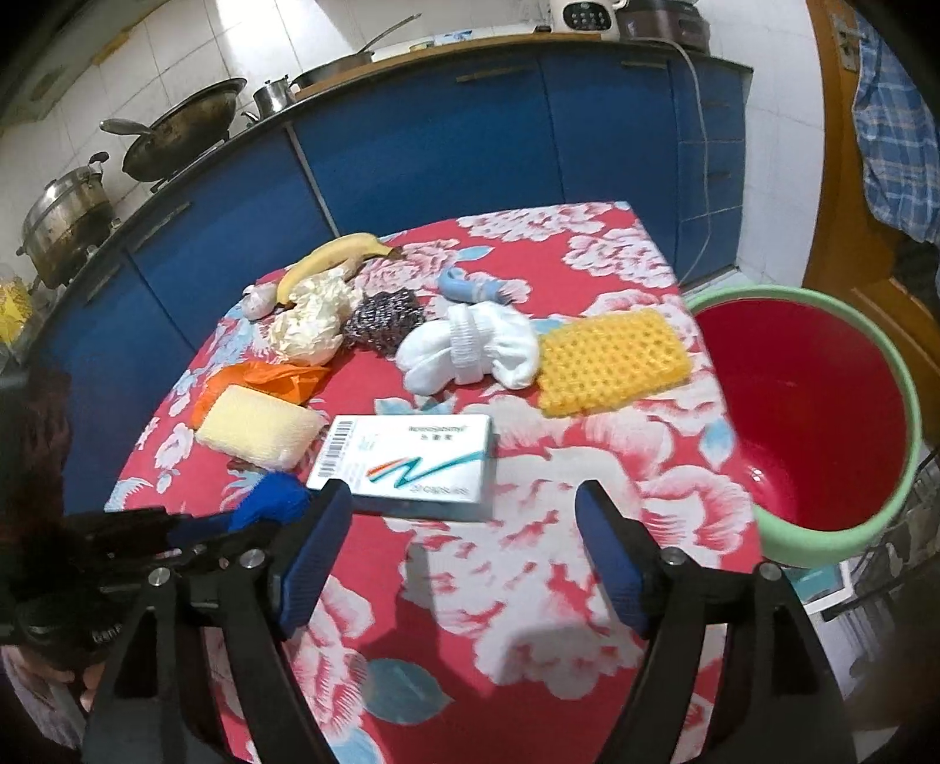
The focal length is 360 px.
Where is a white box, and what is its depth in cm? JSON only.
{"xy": [422, 465], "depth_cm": 16.4}
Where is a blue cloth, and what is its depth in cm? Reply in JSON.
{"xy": [279, 497], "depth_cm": 15.6}
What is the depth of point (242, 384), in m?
0.242
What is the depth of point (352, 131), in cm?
46.7
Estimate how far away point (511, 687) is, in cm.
10.5
